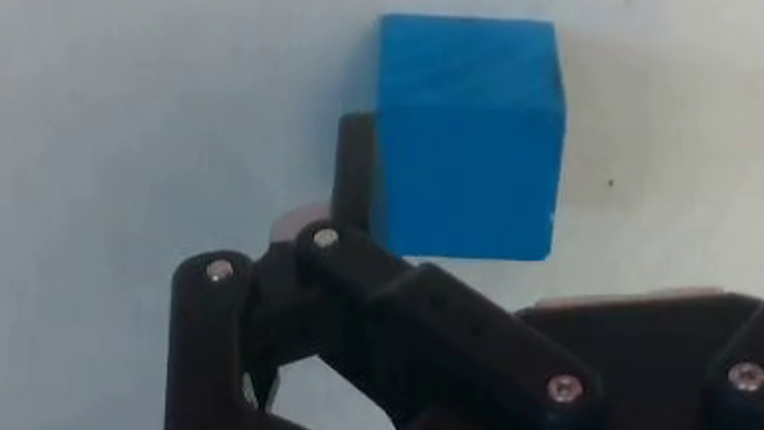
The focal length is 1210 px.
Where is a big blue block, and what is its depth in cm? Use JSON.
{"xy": [468, 136], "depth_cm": 31.2}
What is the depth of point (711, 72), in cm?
35.5
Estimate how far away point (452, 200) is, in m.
0.324
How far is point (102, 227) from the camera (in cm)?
39.3
